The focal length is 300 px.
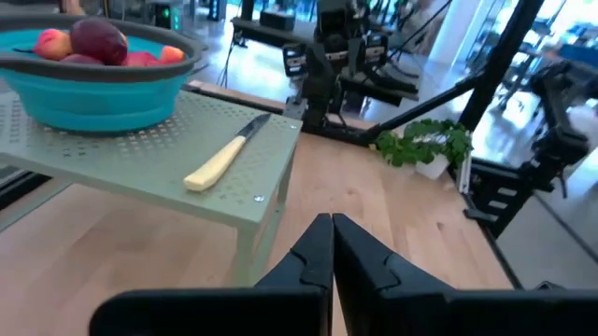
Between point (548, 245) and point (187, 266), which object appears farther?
point (548, 245)

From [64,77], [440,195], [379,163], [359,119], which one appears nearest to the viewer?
[64,77]

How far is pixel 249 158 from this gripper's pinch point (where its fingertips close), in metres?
0.22

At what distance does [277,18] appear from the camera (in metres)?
1.15

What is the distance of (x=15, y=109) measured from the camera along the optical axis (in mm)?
305

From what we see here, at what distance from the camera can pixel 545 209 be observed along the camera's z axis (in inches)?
97.32

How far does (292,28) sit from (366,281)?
128.8 cm

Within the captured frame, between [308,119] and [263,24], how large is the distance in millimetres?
623

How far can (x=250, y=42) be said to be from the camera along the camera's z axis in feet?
3.97

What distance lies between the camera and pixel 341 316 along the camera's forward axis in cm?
35.3

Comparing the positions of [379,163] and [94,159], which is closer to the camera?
[94,159]

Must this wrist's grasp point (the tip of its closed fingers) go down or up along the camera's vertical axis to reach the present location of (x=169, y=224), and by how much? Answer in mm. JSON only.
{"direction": "down", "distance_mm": 56}

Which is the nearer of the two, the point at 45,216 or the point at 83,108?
the point at 83,108

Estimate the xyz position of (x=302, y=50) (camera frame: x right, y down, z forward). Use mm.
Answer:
(2, -215, 539)

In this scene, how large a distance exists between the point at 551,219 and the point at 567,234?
16.4 centimetres

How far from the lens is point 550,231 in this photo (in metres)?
2.20

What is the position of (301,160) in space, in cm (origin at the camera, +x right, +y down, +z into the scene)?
(0.0, -2.3, 65.2)

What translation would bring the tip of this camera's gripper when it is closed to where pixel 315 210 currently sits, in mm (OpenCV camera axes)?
(14, 48, 406)

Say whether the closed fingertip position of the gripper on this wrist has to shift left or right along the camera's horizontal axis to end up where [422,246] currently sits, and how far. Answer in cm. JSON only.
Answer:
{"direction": "right", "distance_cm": 18.8}

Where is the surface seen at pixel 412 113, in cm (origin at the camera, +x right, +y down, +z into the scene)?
(26.8, -13.9, 72.7)

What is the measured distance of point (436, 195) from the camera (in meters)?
0.64

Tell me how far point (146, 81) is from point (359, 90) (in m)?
0.91

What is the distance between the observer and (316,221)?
0.10 m

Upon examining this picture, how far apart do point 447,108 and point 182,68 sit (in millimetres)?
632

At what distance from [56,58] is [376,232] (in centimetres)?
46.7

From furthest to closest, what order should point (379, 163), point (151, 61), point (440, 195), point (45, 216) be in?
point (379, 163) → point (440, 195) → point (45, 216) → point (151, 61)

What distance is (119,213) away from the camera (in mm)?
417
